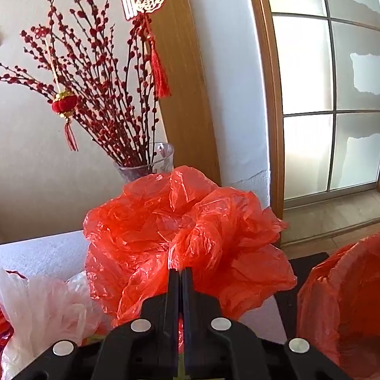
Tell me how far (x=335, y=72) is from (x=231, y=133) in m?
0.752

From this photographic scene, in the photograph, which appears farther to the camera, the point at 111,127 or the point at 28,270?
the point at 111,127

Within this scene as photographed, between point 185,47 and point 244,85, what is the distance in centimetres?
23.4

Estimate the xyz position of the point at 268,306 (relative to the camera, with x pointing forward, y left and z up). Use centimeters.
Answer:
(22.4, -8.1, -11.6)

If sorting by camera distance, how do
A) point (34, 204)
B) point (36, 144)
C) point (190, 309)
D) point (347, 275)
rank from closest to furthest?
1. point (190, 309)
2. point (347, 275)
3. point (36, 144)
4. point (34, 204)

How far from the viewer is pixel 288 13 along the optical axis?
2.900 ft

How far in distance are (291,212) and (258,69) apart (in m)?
0.911

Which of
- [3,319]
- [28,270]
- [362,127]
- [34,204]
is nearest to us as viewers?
[3,319]

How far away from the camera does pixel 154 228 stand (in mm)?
173

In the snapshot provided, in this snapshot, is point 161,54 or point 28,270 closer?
point 28,270

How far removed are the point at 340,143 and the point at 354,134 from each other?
4.74 inches

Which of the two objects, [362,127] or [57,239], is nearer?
[57,239]

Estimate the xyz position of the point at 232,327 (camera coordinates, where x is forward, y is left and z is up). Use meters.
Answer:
(0.072, -0.015, -0.045)

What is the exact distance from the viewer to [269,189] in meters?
0.993

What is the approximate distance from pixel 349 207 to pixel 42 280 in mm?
1600

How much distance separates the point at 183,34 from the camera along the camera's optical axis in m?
0.666

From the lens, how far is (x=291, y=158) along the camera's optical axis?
4.152ft

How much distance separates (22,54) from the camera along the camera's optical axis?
25.04 inches

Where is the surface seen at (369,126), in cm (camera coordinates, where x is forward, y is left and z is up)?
(118.6, -107.6, 40.8)

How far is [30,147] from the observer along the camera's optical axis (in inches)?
31.88

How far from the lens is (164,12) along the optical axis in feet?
2.048

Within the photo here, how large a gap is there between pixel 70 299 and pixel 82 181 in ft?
2.578

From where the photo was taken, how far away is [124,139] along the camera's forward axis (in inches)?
18.78
